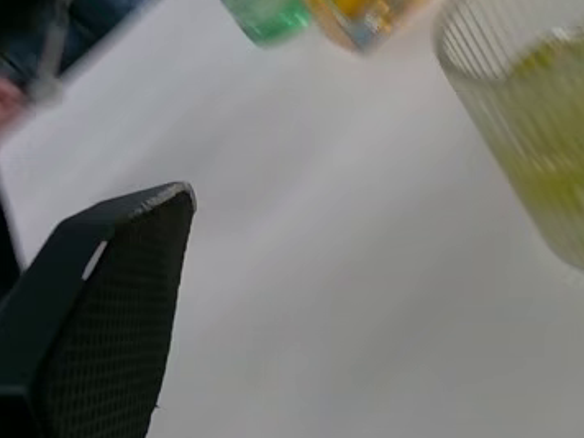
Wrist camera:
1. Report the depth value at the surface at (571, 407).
0.191 m
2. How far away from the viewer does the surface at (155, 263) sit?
0.087 m
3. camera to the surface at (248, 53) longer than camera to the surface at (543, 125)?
Yes
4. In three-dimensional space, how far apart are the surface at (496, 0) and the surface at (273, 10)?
0.282 m
